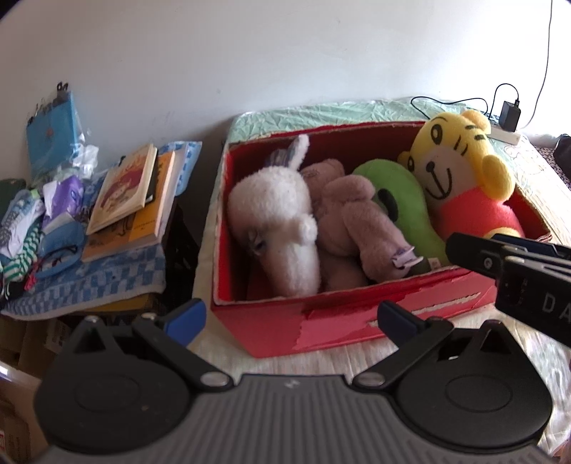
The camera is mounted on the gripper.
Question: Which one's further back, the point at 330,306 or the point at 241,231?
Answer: the point at 241,231

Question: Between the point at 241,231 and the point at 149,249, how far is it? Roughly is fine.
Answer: approximately 24 centimeters

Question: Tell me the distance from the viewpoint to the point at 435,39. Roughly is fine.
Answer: approximately 44 centimeters

